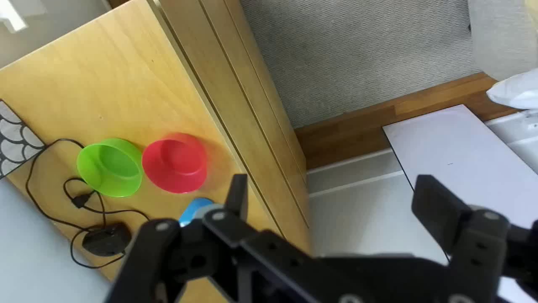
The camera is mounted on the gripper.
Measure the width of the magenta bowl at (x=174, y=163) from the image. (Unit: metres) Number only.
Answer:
0.117
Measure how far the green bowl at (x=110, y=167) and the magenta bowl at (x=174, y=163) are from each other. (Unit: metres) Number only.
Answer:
0.133
